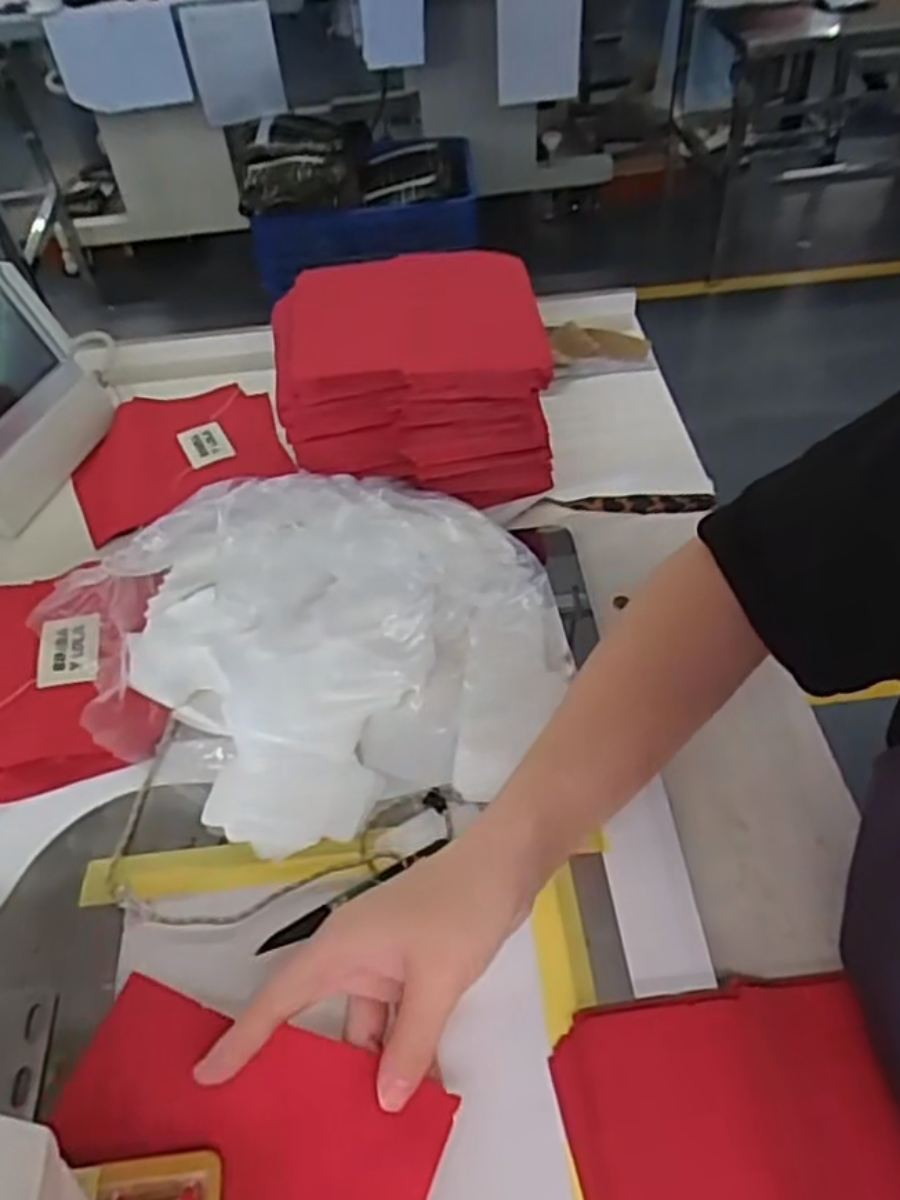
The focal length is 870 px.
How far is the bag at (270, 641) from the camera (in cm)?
49.2
